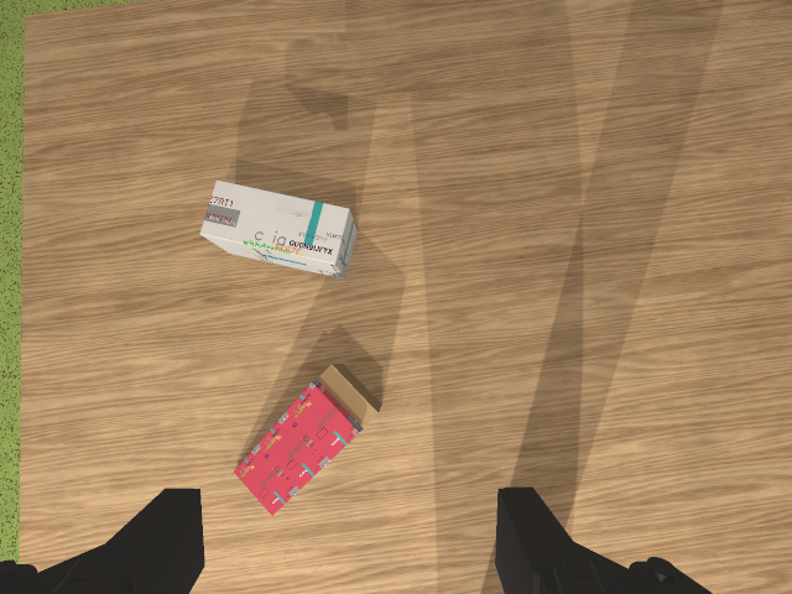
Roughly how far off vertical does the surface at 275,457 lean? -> About 58 degrees.
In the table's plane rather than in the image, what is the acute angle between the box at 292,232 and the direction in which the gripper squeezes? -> About 13 degrees.
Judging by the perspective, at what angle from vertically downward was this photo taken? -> About 9 degrees.
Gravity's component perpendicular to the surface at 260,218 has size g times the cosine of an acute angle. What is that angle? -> About 0 degrees.
